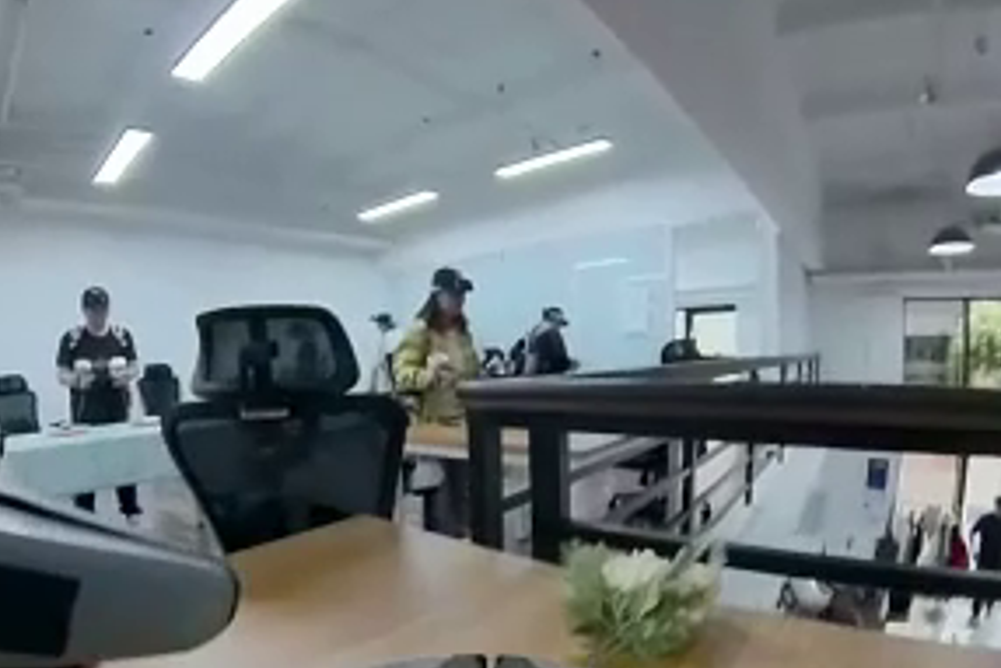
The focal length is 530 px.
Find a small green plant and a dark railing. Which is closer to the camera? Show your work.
Small green plant: pixel (638, 606), depth ≈ 53.3 cm
Dark railing: pixel (778, 407), depth ≈ 63.8 cm
Comparison: 53.3 < 63.8
Closer: small green plant
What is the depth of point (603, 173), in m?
5.411
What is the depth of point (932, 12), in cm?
275.0
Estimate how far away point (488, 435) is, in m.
0.983
